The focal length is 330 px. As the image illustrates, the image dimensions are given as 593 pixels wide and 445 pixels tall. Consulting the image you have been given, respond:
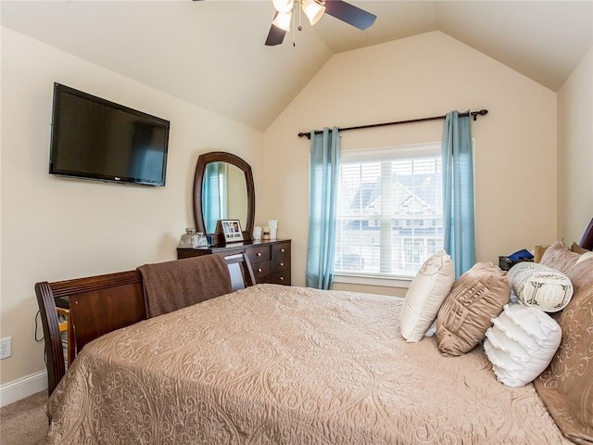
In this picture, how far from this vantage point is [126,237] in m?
2.80

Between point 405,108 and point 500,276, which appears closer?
point 500,276

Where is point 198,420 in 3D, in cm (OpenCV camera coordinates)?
(-33, 66, 109)

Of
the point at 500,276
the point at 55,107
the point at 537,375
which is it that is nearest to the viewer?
the point at 537,375

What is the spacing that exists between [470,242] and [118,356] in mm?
3328

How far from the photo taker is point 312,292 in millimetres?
2350

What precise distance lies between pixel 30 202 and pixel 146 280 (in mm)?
1130

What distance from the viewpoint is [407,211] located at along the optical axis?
3.87m

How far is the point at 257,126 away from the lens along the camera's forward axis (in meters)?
4.47

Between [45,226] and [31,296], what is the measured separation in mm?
480

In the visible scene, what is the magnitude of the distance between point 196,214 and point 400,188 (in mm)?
2364

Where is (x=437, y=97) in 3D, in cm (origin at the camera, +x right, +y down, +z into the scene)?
(160, -141, 370)

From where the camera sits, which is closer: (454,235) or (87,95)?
(87,95)

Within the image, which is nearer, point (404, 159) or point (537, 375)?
point (537, 375)

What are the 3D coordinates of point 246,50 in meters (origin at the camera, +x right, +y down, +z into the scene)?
(-0.50, -1.72, 3.26)

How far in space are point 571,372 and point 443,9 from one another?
3388 millimetres

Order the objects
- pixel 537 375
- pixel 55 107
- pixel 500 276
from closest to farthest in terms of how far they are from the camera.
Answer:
pixel 537 375 < pixel 500 276 < pixel 55 107

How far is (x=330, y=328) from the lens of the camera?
1604 millimetres

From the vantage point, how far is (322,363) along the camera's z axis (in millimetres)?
1203

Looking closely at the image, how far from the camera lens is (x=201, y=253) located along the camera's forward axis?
10.3 ft

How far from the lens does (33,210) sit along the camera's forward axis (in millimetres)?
2215

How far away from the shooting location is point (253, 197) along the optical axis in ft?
14.1

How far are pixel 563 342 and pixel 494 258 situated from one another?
9.14 ft
